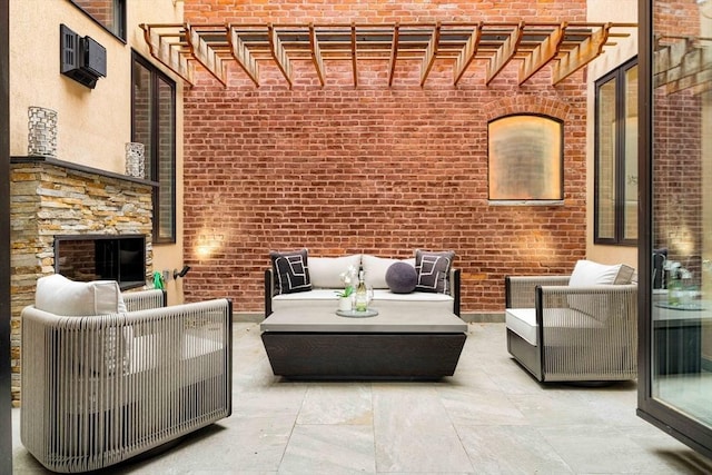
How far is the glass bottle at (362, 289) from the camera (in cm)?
396.9
